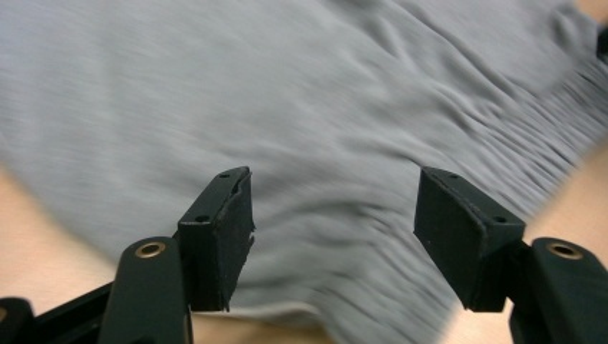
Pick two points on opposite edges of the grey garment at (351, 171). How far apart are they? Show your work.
Actual size ≈ 29.8 cm
Endpoints: (13, 171), (568, 171)
Apparent size = 568 - 13 = 555 px
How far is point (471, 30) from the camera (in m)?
0.247
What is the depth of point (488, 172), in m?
0.178
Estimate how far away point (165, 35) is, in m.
0.201
